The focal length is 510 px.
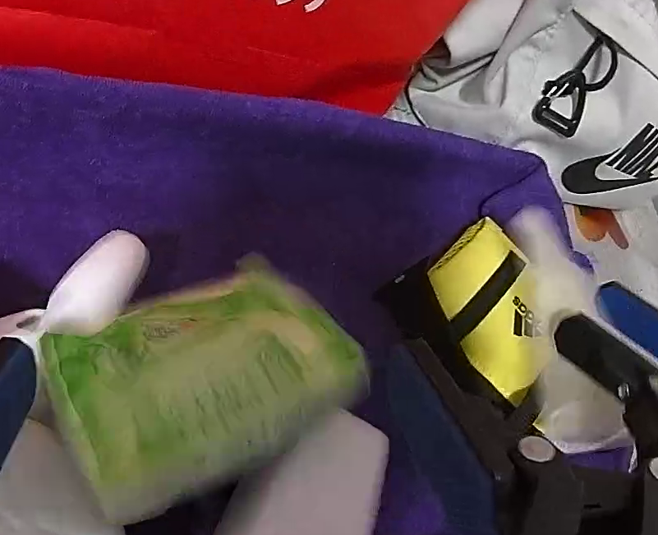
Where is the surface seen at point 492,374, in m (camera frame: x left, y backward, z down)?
(-0.074, -0.213, 0.048)

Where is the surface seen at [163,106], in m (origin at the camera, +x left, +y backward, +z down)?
(0.062, -0.178, -0.061)

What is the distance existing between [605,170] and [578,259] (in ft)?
0.272

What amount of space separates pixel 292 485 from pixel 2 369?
0.078 m

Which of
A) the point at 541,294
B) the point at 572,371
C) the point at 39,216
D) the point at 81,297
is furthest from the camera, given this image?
the point at 541,294

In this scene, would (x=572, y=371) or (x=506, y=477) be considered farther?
(x=572, y=371)

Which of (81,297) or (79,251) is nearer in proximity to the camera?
(81,297)

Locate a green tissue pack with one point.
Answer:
[199,389]

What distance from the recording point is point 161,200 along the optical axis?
192 millimetres

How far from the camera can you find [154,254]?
0.183 meters

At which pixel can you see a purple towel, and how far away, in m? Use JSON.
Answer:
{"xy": [186, 174], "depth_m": 0.199}

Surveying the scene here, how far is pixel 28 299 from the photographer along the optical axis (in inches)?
6.04

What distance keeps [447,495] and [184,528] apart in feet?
0.333

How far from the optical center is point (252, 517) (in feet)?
0.389

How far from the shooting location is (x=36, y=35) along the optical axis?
0.507 ft

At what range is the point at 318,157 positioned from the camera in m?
0.226

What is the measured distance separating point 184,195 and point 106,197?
0.032m

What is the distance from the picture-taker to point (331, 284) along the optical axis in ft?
0.716

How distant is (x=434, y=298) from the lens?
0.218 metres

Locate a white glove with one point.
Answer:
(22, 458)
